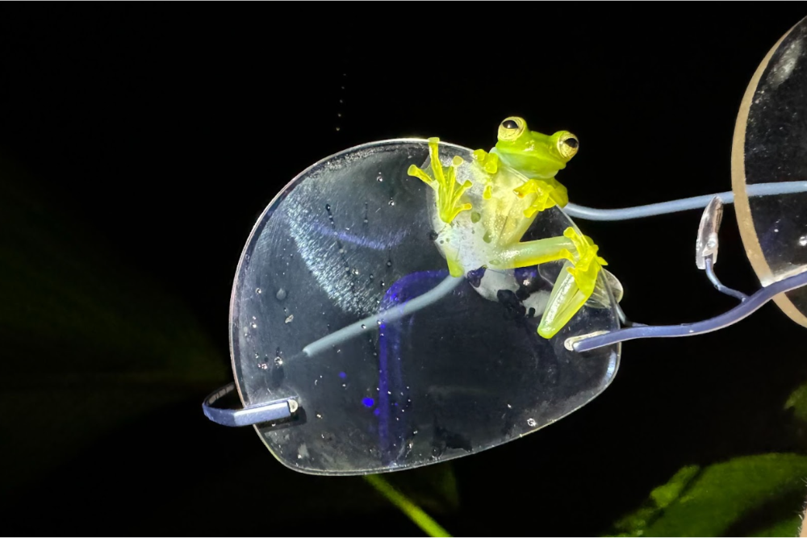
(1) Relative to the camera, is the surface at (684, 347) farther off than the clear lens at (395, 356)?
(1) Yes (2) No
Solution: (1) Yes
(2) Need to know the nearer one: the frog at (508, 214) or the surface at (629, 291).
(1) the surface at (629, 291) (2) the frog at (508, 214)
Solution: (2) the frog at (508, 214)
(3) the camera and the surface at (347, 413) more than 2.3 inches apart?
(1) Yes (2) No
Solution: (1) Yes
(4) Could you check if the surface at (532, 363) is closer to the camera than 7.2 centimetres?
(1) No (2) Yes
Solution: (1) No
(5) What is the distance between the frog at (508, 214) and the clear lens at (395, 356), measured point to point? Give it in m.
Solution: 0.024 metres
